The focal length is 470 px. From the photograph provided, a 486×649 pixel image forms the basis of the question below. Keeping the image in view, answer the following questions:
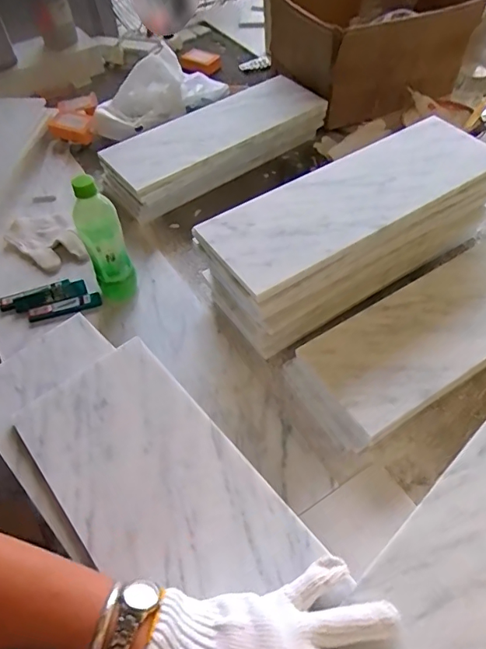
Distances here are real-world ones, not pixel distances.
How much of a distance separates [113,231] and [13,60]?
75.1 cm

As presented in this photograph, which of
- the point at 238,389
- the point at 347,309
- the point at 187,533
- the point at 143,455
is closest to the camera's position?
the point at 187,533

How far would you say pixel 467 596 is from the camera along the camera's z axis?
1.158 feet

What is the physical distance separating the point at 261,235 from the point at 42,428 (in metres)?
0.345

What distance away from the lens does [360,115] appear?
1.064m

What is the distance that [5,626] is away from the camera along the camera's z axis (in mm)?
293

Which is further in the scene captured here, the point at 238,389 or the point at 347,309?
the point at 347,309

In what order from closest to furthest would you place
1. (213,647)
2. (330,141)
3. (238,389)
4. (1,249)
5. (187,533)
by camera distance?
(213,647), (187,533), (238,389), (1,249), (330,141)

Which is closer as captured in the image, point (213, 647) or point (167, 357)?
point (213, 647)

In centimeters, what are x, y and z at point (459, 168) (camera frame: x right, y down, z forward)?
(30.7, -22.2, 66.9)

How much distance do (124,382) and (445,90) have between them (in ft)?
3.258

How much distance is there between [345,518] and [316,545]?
0.180m

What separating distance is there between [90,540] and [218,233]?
1.245 ft

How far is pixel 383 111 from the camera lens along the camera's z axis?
1072 mm

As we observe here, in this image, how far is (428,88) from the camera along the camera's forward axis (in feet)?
3.413

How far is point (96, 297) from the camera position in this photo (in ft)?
2.560

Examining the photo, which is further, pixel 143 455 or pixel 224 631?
pixel 143 455

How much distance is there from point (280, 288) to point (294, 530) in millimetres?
284

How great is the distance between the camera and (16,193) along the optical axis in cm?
93.4

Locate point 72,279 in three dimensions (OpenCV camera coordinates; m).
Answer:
(-0.286, -0.076, 0.802)

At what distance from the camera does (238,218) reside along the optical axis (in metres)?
0.630

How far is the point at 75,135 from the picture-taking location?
104.1 centimetres

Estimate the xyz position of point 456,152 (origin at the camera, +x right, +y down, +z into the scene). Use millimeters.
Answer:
(312, -250, 686)
